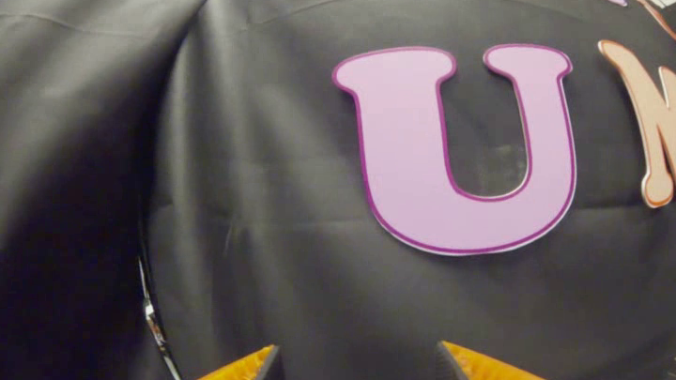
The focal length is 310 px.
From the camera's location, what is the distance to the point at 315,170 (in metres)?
0.38

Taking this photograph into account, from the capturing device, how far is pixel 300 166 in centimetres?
37.9

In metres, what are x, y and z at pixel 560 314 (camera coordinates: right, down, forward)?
(0.294, 0.182, 0.296)

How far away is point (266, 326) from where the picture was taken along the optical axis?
33.3 centimetres

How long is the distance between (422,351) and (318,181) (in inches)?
10.92

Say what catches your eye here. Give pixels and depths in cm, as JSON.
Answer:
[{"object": "black cloth wall", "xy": [278, 183], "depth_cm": 37.8}]

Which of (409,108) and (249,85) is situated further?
(249,85)

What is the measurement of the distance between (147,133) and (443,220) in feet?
1.16

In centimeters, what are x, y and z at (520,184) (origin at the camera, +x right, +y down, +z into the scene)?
(21.8, -1.3, 32.5)

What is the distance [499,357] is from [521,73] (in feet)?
1.41

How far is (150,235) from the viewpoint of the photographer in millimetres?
276

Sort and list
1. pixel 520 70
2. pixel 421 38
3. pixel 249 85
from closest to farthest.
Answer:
pixel 520 70 → pixel 421 38 → pixel 249 85

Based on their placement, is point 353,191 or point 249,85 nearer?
point 353,191

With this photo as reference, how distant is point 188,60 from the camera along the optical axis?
332 millimetres

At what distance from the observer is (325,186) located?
371 millimetres

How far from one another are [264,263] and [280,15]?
1.423 feet

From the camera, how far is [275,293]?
0.35 metres

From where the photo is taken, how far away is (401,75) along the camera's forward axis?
36.0cm
